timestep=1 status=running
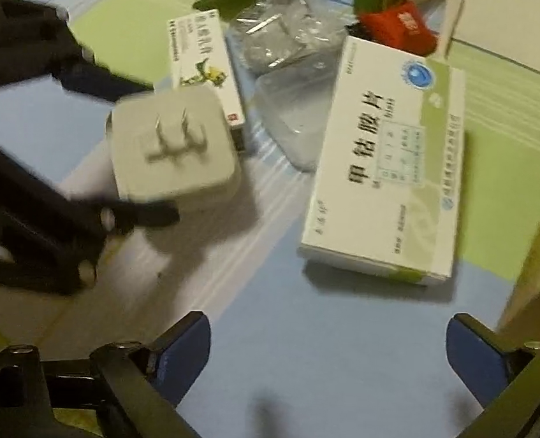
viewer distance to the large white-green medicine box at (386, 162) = 22 centimetres
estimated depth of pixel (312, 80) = 30 centimetres
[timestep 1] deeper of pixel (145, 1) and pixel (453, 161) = pixel (145, 1)
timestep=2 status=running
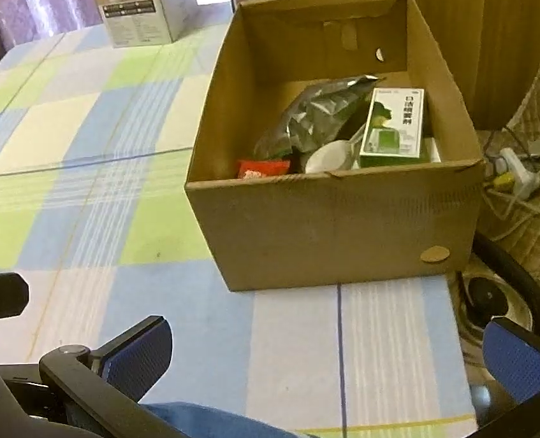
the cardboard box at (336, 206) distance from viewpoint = 34 centimetres
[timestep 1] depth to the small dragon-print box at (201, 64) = 29 centimetres
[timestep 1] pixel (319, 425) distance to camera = 20 centimetres
